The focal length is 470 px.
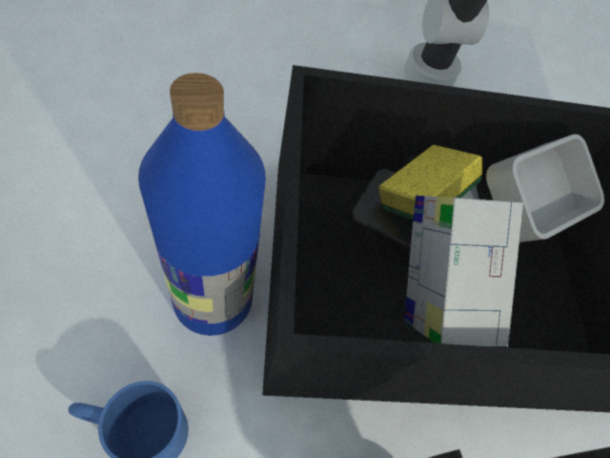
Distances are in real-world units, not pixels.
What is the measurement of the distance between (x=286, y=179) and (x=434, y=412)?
0.976 ft

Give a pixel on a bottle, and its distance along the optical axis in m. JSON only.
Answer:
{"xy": [204, 207], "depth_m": 0.308}

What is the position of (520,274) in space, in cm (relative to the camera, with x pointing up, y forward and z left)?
(-5.8, 60.4, -27.7)

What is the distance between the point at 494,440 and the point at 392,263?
0.221m

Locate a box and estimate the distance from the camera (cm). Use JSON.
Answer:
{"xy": [463, 269], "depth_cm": 38.4}

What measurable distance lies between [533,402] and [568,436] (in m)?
0.071

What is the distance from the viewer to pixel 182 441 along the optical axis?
1.416 feet

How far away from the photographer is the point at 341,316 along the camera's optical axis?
0.542 m

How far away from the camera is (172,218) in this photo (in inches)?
12.33

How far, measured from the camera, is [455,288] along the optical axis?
0.384m

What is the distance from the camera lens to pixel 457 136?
566 mm

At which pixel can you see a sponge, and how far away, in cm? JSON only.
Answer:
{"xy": [431, 178], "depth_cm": 48.2}

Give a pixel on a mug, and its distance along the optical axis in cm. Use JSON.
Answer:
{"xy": [138, 422], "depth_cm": 45.9}

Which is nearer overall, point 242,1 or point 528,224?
point 528,224

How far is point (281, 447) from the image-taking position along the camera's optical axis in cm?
46.8

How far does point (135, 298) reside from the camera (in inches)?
20.63

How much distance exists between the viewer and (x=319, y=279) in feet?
1.844

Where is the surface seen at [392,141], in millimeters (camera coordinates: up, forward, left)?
(106, 577, -107)

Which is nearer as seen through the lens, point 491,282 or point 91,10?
point 491,282

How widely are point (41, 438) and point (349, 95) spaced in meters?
0.453
